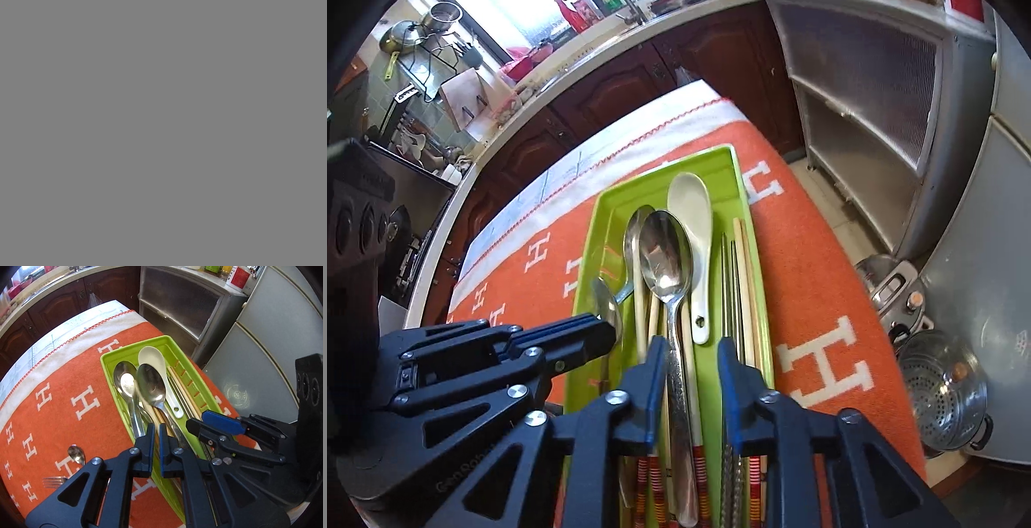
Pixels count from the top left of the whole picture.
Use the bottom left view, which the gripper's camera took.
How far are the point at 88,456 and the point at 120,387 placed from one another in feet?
0.40

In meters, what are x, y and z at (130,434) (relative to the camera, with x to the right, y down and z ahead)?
(-0.030, 0.046, 0.129)

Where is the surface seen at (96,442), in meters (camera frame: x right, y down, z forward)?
(-0.094, 0.075, 0.162)

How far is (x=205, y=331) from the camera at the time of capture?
52.9 cm

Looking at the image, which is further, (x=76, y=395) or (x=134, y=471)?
(x=76, y=395)

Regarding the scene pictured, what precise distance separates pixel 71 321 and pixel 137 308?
2.482 ft

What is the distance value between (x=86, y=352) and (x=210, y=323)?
0.53 m

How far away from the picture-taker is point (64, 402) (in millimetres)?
177

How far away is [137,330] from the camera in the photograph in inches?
10.33

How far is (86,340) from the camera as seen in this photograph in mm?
236

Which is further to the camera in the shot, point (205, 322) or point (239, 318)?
point (205, 322)

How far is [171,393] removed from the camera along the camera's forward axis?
194mm

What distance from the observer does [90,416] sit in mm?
176

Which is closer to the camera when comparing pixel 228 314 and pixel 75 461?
pixel 75 461

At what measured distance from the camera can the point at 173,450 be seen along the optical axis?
0.257ft

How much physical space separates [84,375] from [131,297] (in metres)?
0.87

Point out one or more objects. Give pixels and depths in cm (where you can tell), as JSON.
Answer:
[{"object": "white ceramic spoon", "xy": [151, 356], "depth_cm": 19.8}, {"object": "lime-green tray", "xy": [105, 360], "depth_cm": 17.3}, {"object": "orange H-patterned cloth", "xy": [60, 379], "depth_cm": 19.2}, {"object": "small metal spoon", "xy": [127, 387], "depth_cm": 18.2}, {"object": "fork", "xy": [53, 481]}, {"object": "large metal spoon", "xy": [151, 385], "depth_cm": 16.4}]

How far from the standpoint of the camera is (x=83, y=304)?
0.53 m
